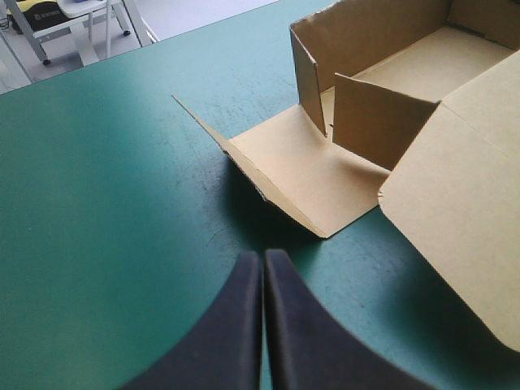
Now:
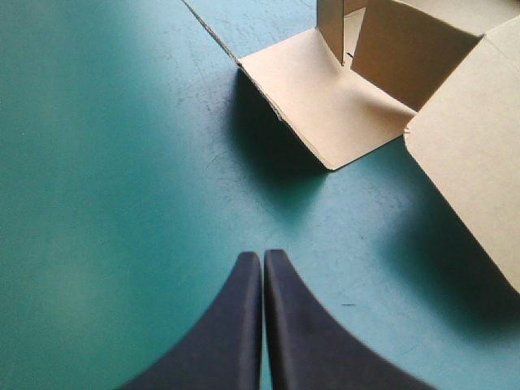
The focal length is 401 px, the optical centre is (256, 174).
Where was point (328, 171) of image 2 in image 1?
[322, 240]
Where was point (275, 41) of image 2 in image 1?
[262, 119]
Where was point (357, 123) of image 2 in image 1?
[346, 191]
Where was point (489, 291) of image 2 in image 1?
[492, 350]
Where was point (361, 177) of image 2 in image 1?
[355, 243]
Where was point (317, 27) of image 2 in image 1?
[300, 103]
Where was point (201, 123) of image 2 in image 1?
[199, 202]
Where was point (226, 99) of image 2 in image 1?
[220, 177]
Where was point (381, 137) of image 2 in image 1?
[369, 202]
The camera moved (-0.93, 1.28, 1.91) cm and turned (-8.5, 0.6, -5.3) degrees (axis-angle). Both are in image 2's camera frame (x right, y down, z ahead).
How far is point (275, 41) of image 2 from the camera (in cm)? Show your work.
In image 1: (262, 119)
Lens distortion: small
Without the rotation = (262, 119) rotated by (8.5, -0.6, 5.3) degrees = (266, 57)
Parallax in y = 57 − 41 = 16 px
Pixels from centre = 57 − 174 = -117 px
Depth = (focal length × move down − pixels from centre × move ahead) ÷ parallax = (401 × 1.28 − (-117) × 1.91) ÷ 16 = (513.28 − (-223.47)) ÷ 16 = 736.75 ÷ 16 = 46.0 cm
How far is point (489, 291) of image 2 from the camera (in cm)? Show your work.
In image 1: (492, 350)
Lens distortion: small
Without the rotation = (492, 350) rotated by (8.5, -0.6, 5.3) degrees = (460, 301)
Parallax in x = 460 − 489 = -29 px
Pixels from centre = 460 − 256 = 204 px
Depth = (focal length × move right − pixels from centre × move ahead) ÷ parallax = (401 × (-0.93) − 204 × 1.91) ÷ (-29) = (-372.93 − 389.64) ÷ (-29) = -762.57 ÷ (-29) = 26.3 cm
